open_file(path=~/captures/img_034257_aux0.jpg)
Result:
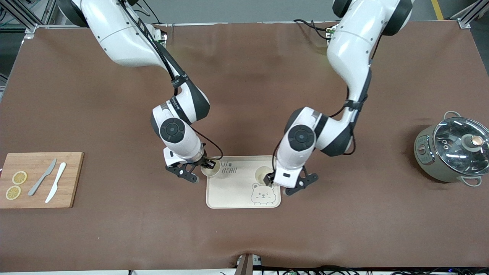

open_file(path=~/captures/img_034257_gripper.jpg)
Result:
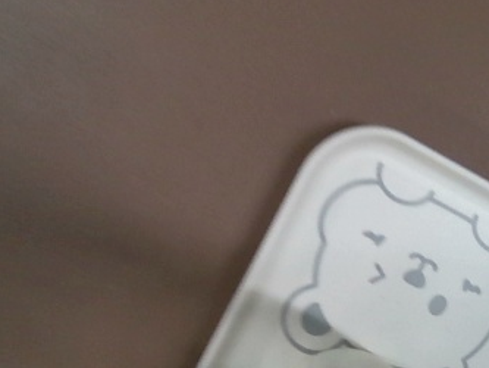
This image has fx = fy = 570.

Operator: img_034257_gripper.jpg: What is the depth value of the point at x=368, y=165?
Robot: Roughly 24.7 cm.
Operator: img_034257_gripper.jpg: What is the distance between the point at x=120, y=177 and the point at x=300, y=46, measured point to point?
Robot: 9.6 cm
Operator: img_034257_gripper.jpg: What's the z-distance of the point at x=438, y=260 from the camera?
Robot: Estimated at 25.0 cm.
